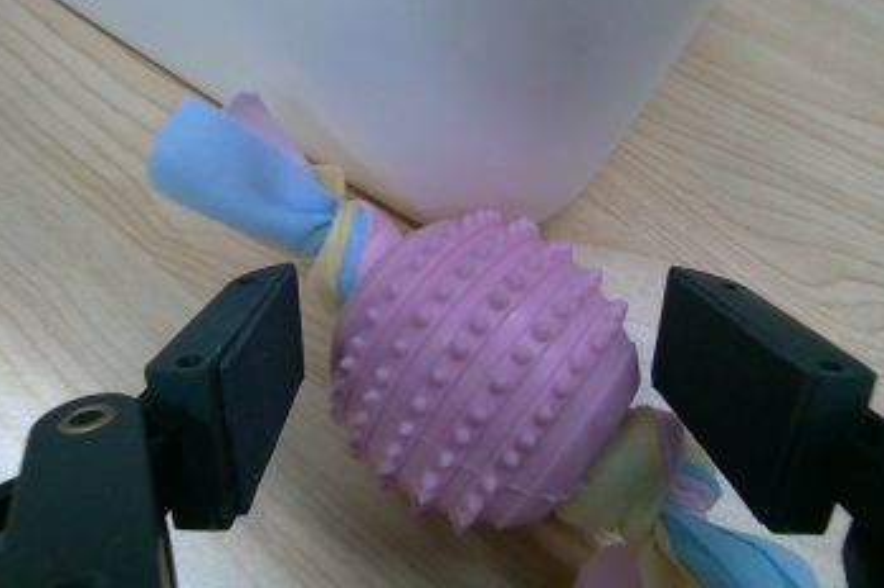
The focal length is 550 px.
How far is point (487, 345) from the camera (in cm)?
7.3
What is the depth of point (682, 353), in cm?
9.1
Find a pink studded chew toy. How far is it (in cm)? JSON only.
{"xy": [485, 353], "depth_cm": 7.3}
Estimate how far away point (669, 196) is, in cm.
16.3
